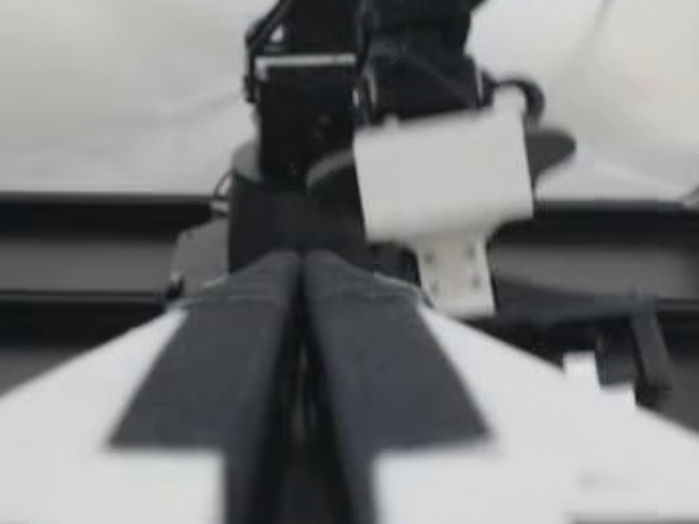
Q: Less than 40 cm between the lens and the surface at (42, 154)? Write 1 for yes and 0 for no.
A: 0
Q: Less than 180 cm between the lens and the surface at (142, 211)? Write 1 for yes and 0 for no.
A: 1
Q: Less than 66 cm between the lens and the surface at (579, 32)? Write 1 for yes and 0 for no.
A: 0
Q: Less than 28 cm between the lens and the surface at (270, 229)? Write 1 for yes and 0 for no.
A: 0
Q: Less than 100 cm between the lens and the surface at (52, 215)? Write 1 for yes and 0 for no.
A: 1
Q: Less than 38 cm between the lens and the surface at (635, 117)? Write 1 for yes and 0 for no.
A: 0
